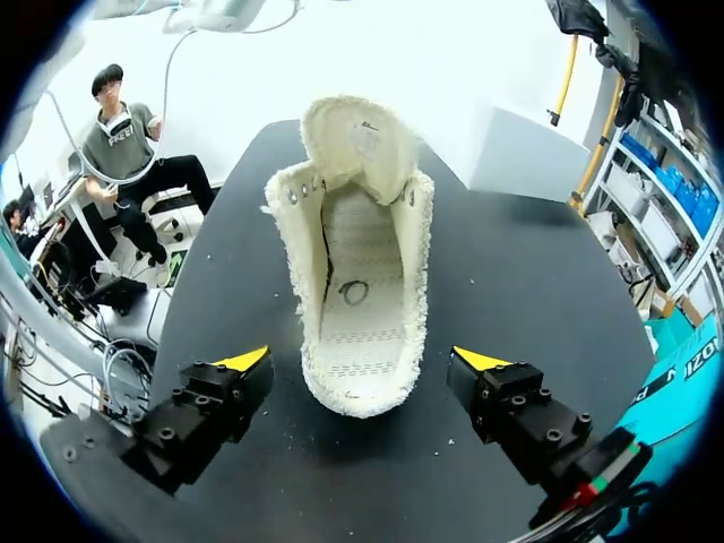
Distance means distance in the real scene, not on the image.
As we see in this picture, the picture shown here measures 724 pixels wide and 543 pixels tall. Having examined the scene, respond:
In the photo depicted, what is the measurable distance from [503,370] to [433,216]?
0.23m

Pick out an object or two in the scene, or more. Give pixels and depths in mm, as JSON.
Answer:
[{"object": "shoe", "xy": [356, 307], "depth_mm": 182}]

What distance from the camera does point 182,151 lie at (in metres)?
1.17

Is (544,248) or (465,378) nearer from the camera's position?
(465,378)

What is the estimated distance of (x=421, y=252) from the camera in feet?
0.43

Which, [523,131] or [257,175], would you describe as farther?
[257,175]

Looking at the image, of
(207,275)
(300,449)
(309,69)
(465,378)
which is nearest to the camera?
(465,378)

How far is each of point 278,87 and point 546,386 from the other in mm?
1593

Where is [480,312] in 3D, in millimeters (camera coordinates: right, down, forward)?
(105, 39, 195)

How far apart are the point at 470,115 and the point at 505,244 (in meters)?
0.20

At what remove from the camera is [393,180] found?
0.16m

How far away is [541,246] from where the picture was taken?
26.2 centimetres

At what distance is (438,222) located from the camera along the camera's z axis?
0.890ft

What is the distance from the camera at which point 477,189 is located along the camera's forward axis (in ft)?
1.08

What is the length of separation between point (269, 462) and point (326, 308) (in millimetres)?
124

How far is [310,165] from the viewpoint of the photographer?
0.518 feet

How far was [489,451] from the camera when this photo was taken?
116 millimetres

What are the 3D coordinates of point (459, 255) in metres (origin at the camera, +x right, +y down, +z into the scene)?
(0.102, -0.015, 0.239)
